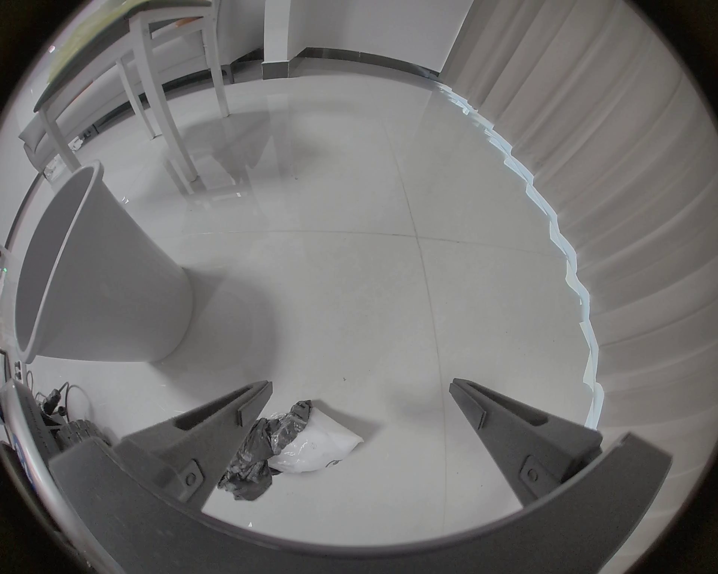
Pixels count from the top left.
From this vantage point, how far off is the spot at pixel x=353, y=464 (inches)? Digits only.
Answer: 9.2
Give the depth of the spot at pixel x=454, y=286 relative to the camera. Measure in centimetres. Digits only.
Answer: 36.8
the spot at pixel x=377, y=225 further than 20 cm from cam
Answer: Yes.
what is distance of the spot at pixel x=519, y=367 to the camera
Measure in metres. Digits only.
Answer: 0.336
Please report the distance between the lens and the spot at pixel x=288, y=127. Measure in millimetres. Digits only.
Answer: 467
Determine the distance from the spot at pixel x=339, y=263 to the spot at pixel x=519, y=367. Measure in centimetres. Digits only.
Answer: 44.9
